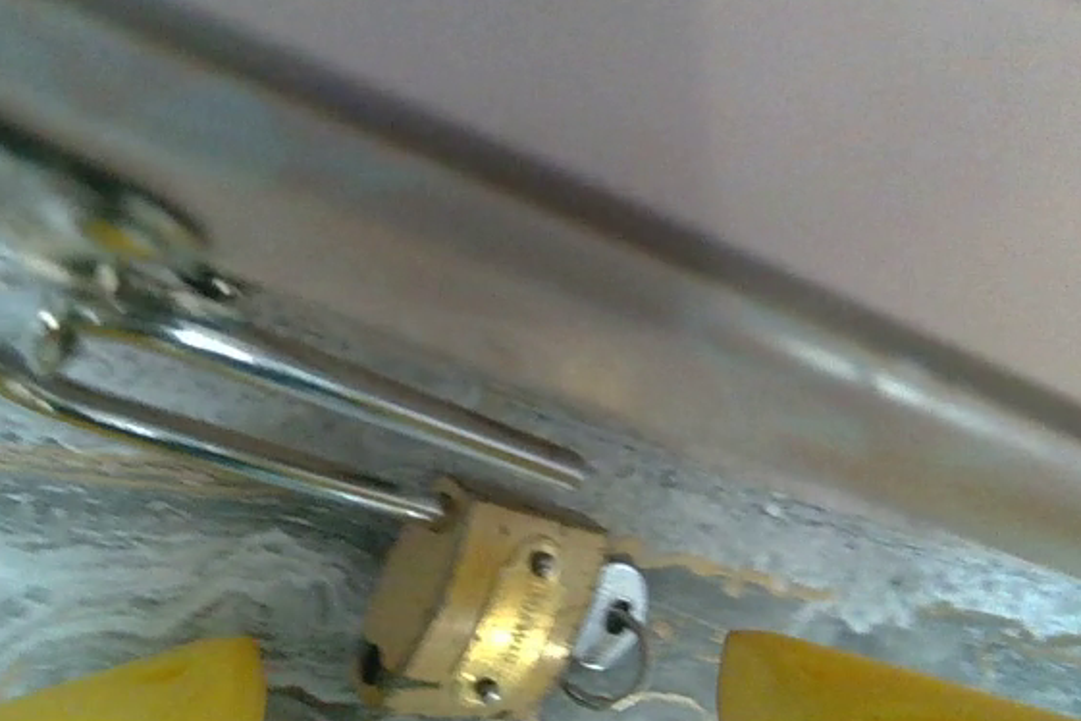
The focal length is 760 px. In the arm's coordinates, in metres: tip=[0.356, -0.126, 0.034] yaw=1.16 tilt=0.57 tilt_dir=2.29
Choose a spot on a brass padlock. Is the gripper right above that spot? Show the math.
Brass padlock: at (488, 604)
Where the gripper would land: (466, 656)
Error right in the image: about 0.003 m
Error up in the image: about 0.006 m
Image right, in the arm's axes = (cos(yaw), sin(yaw)) = (cos(1.16), sin(1.16)) = (0.399, 0.917)
Image up, in the arm's axes = (-sin(yaw), cos(yaw)) = (-0.917, 0.399)
Move = error right * image right + error up * image up = 0.003 * (0.399, 0.917) + 0.006 * (-0.917, 0.399) = (-0.004, 0.005) m
Target = tip + move = (0.356, -0.126) + (-0.004, 0.005) = (0.352, -0.121) m
Distance to move = sqrt((-0.004)^2 + 0.005^2) = 0.006 m
Lined up (within 0.02 m)? 0.006 < 0.02, so yes
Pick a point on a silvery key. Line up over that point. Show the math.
Silvery key: at (613, 615)
Where the gripper would land: (466, 656)
Error right in the image: about 0.026 m
Error up in the image: about 0.001 m
Image right, in the arm's axes = (cos(yaw), sin(yaw)) = (cos(1.16), sin(1.16)) = (0.399, 0.917)
Image up, in the arm's axes = (-sin(yaw), cos(yaw)) = (-0.917, 0.399)
Move = error right * image right + error up * image up = 0.026 * (0.399, 0.917) + 0.001 * (-0.917, 0.399) = (0.009, 0.024) m
Target = tip + move = (0.356, -0.126) + (0.009, 0.024) = (0.365, -0.102) m
Distance to move = sqrt(0.009^2 + 0.024^2) = 0.026 m
Already lined up (within 0.02 m)? 0.026 >= 0.02, so no
